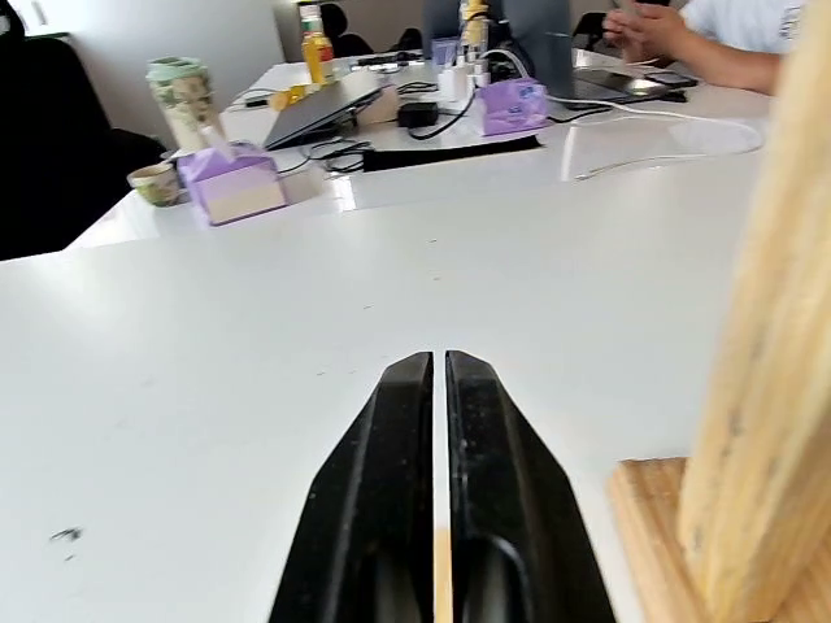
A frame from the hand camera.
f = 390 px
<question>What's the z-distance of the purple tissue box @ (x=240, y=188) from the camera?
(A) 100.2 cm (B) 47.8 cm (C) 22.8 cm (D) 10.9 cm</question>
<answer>B</answer>
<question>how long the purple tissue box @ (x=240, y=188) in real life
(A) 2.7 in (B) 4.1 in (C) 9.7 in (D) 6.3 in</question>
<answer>B</answer>
